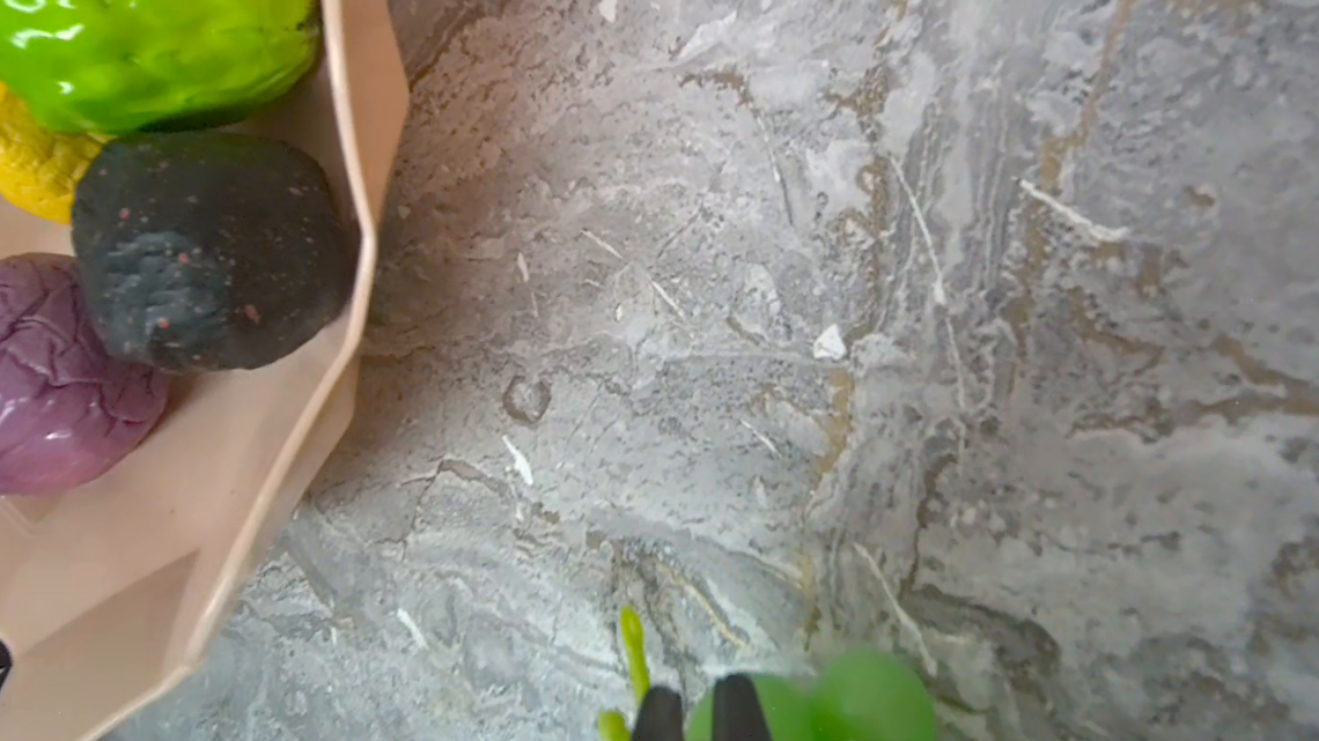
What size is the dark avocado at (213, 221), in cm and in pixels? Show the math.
Actual size ≈ 4.8 cm
Edge pixels: (211, 134), (217, 368)
Size in the image = √((217 − 211)² + (368 − 134)²) = 234 px
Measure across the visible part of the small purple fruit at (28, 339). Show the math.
Actual size ≈ 5.7 cm
Edge pixels: (19, 256), (47, 492)
Size in the image = √((47 − 19)² + (492 − 256)²) = 238 px
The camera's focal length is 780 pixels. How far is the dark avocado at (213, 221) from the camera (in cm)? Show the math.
Distance = focal length × actual size ÷ size in the image = 780 × 4.8 ÷ 234 = 16.0 cm
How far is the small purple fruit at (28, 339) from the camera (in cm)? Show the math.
Distance = focal length × actual size ÷ size in the image = 780 × 5.7 ÷ 238 = 18.7 cm
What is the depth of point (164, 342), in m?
0.163
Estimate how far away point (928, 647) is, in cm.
13.1
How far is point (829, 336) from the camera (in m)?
0.143
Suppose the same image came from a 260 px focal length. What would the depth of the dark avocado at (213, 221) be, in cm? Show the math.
Distance = focal length × actual size ÷ size in the image = 260 × 4.8 ÷ 234 = 5.3 cm
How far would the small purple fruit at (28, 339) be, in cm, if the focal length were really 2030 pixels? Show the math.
Distance = focal length × actual size ÷ size in the image = 2030 × 5.7 ÷ 238 = 48.6 cm
